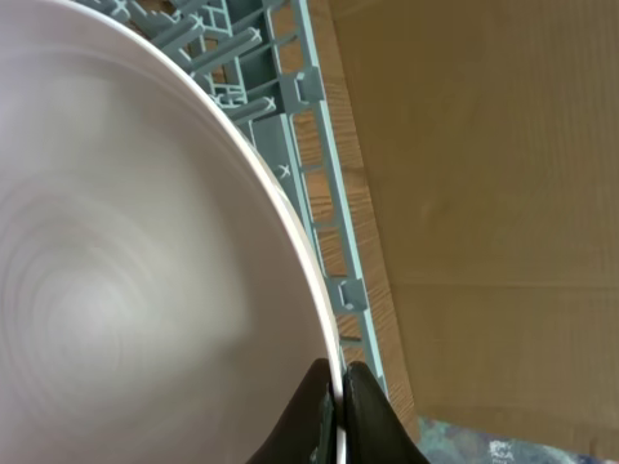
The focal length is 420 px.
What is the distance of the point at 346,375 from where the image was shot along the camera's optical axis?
8.4cm

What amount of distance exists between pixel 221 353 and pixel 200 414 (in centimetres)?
2.1

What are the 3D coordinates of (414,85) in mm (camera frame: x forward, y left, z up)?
(510, -131, 182)

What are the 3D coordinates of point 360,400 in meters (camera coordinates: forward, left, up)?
(0.072, -0.009, -0.029)

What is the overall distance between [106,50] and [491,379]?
0.58 m

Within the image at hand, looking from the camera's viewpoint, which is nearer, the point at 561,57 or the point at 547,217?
the point at 561,57

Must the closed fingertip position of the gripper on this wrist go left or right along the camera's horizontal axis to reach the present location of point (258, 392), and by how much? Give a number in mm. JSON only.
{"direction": "left", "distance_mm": 21}

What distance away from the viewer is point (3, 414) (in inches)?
5.94

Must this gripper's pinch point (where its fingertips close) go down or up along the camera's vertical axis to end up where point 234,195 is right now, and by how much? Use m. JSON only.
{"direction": "up", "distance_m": 0.045}

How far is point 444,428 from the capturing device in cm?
63.8

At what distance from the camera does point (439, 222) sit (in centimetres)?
53.4

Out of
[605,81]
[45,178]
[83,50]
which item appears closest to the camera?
[83,50]

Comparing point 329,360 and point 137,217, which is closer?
point 329,360

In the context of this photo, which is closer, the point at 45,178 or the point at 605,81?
the point at 45,178

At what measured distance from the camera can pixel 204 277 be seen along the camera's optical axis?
0.13 metres

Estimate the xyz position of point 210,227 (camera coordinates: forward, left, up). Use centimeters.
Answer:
(12.5, 2.9, 0.1)

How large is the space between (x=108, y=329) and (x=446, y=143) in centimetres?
45.3

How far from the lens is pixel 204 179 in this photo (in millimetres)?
122

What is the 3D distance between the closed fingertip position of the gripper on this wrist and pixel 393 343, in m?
0.53

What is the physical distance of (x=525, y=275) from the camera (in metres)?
0.48

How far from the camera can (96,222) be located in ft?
0.46

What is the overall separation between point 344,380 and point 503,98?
0.46 meters

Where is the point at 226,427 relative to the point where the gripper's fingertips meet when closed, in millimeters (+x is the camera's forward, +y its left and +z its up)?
(34, 31, -25)

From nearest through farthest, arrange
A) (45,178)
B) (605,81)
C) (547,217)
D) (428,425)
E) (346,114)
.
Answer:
(45,178) → (605,81) → (547,217) → (346,114) → (428,425)

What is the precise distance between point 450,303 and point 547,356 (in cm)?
13.1

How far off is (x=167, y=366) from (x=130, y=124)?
0.247ft

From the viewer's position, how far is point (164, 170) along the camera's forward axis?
0.415 feet
